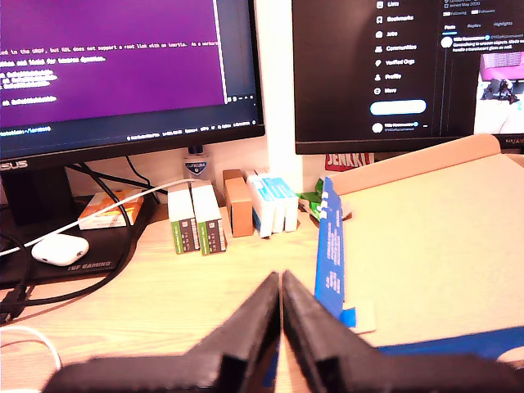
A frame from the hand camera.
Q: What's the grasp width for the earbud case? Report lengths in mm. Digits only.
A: 61
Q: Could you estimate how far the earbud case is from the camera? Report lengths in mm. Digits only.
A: 451
